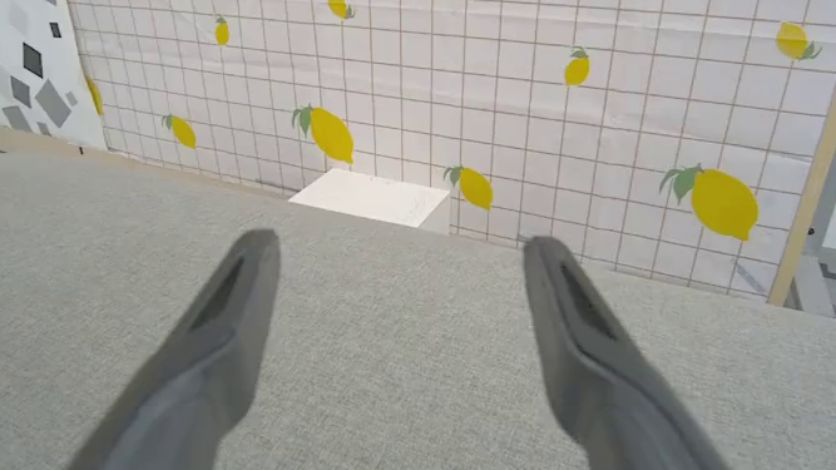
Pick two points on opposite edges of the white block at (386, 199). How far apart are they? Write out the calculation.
Physical size ≈ 23.0 cm
Edges: (309, 184), (448, 212)
Apparent size = sqrt((448 - 309)^2 + (212 - 184)^2) = 142 px
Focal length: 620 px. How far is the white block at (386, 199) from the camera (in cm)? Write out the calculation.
Depth = focal length * physical size / apparent size = 620 * 23.0 / 142 = 100.4 cm
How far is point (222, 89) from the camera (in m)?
1.091
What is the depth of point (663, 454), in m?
0.067
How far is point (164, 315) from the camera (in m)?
0.339
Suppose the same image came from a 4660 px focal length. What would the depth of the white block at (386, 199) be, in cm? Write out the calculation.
Depth = focal length * physical size / apparent size = 4660 * 23.0 / 142 = 754.8 cm
